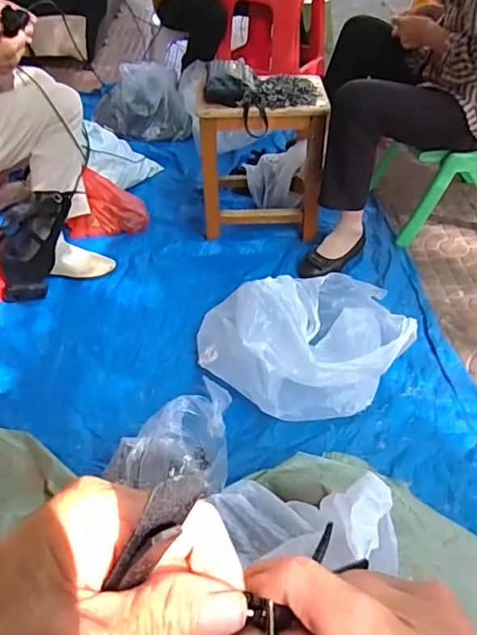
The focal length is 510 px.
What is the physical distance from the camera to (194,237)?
1.464 metres

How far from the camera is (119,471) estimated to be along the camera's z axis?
2.745 feet

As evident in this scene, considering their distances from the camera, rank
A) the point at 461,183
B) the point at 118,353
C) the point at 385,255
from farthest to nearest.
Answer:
the point at 461,183 > the point at 385,255 > the point at 118,353

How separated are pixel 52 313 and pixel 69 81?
1.467 meters

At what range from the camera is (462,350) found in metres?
1.142

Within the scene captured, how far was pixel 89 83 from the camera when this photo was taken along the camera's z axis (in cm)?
222.4

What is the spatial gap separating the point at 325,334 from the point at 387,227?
525mm

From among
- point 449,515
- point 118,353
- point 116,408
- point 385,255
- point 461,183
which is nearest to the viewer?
point 449,515

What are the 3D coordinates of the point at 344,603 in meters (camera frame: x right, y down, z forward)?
(0.034, 0.091, 0.161)

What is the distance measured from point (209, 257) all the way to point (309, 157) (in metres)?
0.375

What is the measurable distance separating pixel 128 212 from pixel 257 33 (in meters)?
1.140

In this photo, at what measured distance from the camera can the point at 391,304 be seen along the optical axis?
1257 millimetres

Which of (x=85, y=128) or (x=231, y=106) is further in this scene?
(x=85, y=128)

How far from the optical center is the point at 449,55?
1.146 metres

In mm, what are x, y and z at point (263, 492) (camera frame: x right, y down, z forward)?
(39, 265, 764)

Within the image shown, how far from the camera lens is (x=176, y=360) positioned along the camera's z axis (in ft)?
3.818

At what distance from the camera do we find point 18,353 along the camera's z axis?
3.805 ft

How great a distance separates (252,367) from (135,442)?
0.922ft

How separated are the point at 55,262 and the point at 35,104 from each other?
377mm

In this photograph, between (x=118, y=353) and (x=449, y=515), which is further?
(x=118, y=353)

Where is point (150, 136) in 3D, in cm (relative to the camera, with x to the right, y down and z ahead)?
(-31.5, -65.1, 181.2)

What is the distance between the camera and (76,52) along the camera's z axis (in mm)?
2219

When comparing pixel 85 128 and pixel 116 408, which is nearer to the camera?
pixel 116 408
